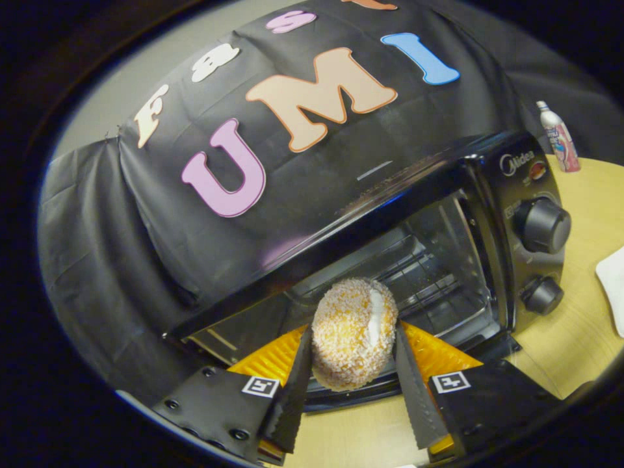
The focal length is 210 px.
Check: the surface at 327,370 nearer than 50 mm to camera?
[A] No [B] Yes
[A] No

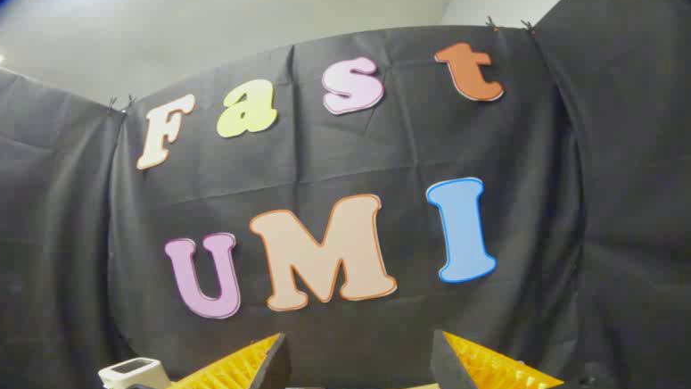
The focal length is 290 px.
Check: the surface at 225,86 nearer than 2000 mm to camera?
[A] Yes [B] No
[A] Yes

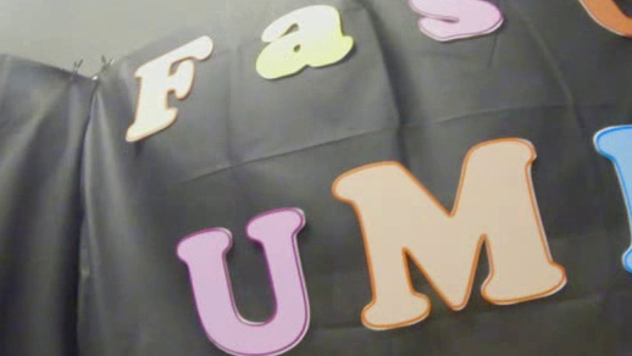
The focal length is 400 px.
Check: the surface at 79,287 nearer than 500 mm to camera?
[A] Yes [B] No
[B] No

